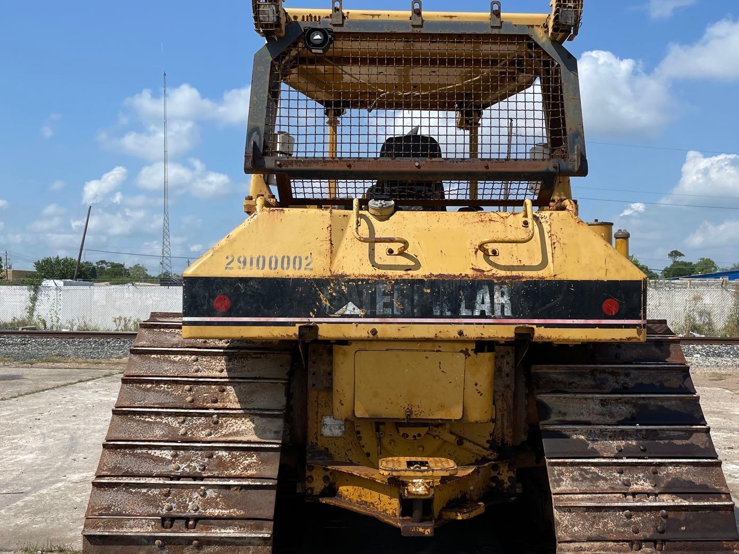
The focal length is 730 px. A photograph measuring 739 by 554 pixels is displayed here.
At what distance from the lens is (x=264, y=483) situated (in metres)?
3.34

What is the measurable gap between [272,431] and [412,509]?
788 mm

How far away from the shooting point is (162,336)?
4094 mm

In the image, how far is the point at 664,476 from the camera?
3.27 meters

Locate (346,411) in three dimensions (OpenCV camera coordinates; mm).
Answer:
(-104, 630, 3414)

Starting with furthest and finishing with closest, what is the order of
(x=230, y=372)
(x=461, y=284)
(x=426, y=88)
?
(x=426, y=88) > (x=230, y=372) > (x=461, y=284)

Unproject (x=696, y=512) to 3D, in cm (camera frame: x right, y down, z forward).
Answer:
(146, 105, 316)

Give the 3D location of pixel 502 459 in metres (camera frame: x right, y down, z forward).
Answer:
(0.69, 0.94, 3.71)

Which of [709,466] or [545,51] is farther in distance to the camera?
[545,51]

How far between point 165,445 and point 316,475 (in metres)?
0.78

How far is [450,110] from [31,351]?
14.8 meters

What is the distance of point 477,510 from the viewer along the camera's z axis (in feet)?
11.8

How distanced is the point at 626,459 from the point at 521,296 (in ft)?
3.09

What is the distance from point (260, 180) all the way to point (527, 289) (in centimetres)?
173

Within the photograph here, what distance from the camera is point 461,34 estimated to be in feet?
13.2

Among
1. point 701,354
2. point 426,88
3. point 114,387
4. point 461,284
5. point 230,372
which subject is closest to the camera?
point 461,284

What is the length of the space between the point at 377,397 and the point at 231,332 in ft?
2.37

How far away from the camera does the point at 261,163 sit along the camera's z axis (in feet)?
13.0

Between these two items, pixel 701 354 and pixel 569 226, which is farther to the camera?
pixel 701 354

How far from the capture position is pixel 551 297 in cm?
315

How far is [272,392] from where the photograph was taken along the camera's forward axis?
144 inches

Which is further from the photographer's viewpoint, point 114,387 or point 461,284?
point 114,387

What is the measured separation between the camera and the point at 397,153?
166 inches
